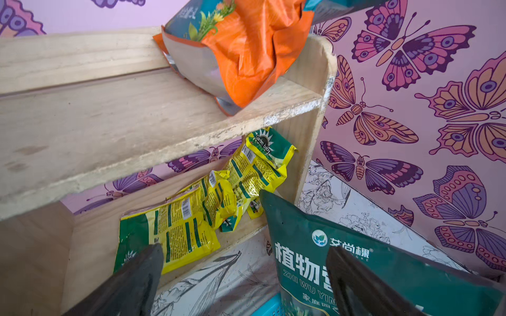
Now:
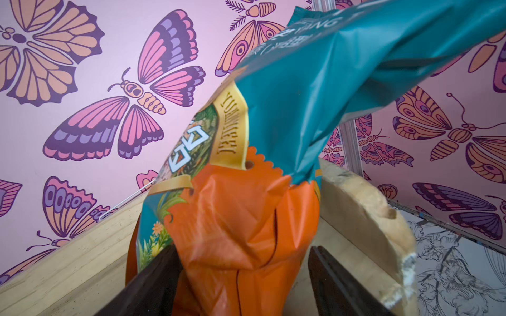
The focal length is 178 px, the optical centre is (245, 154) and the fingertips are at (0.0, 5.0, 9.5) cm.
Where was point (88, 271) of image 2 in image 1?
[87, 73]
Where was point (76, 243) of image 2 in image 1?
[70, 37]
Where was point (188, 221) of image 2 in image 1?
out of view
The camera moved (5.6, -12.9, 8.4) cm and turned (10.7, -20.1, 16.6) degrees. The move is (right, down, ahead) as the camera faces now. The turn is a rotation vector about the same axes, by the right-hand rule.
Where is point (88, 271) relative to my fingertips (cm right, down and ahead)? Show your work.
In image 1: (87, 73)
Lens distortion: small, but non-square pixels can throw off triangulation
Depth by eye ≈ 21.1 cm
Right of the camera ≈ -18.6 cm
Down from the camera ≈ 13.1 cm
Offset = (right, down, depth) − fingertips = (-18.6, 13.1, 21.1) − (0.0, 5.0, 9.5) = (-18.6, 8.1, 11.6) cm
Would closing now pinch that exact spot? no
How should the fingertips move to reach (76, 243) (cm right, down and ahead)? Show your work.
In image 1: (70, 37)
Lens distortion: small, but non-square pixels can throw off triangulation
Depth by eye ≈ 20.4 cm
Right of the camera ≈ -19.4 cm
Down from the camera ≈ 9.6 cm
Offset = (right, down, depth) − fingertips = (-19.4, 9.6, 20.4) − (0.0, 5.0, 9.5) = (-19.4, 4.6, 10.9) cm
Would closing now pinch that exact spot? no
